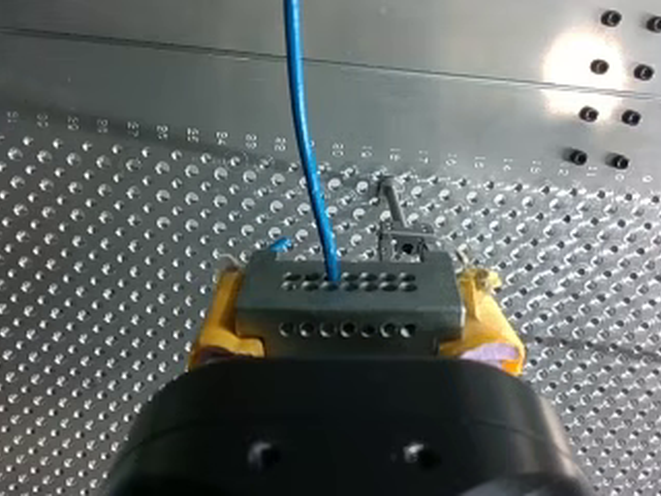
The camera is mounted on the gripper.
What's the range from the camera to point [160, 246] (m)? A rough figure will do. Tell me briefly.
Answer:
Approximately 0.46 m.
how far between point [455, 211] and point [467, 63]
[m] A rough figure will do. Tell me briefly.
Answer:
Straight line: 0.10 m.
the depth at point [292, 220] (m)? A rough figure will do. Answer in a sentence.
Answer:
Its depth is about 0.45 m.
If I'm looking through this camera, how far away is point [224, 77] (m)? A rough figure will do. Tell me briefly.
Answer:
Roughly 0.41 m.
